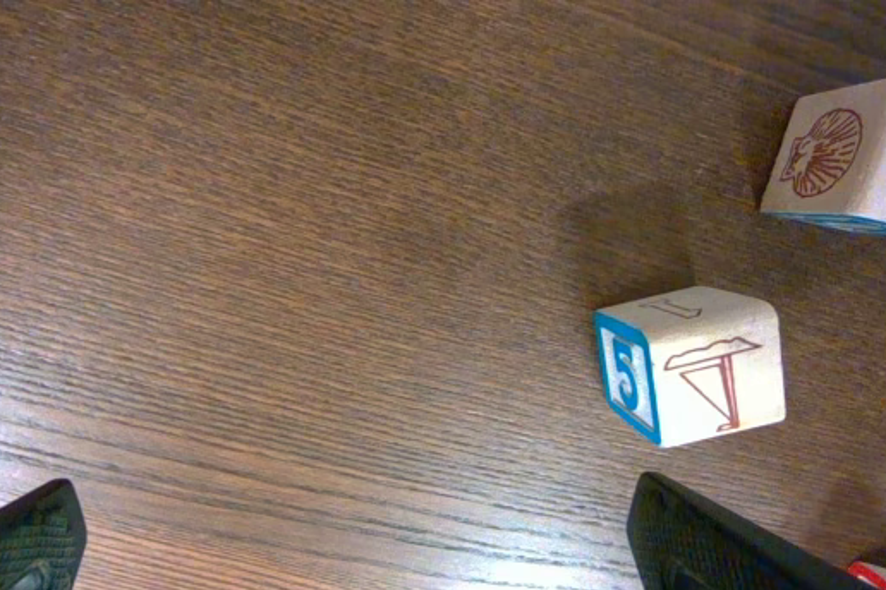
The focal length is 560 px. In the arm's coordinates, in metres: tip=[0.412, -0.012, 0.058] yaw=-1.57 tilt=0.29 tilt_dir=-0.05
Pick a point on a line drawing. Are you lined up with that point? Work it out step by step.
Line drawing: at (704, 359)
Spot straight below the gripper: (354, 387)
Offset right in the image ≈ 0.081 m
Offset up in the image ≈ 0.017 m
Image right, in the arm's axes = (cos(yaw), sin(yaw)) = (cos(-1.57), sin(-1.57)) = (0.001, -1.000)
Image up, in the arm's axes = (-sin(yaw), cos(yaw)) = (1.000, 0.001)
Move = offset right × image right + offset up × image up = 0.081 × (0.001, -1.000) + 0.017 × (1.000, 0.001) = (0.017, -0.081) m
New position = tip + move = (0.412, -0.012) + (0.017, -0.081) = (0.429, -0.093) m
Length of the move = √(0.017² + (-0.081)²) = 0.083 m
Lined up (within 0.02 m)? 0.083 ≥ 0.02, so no
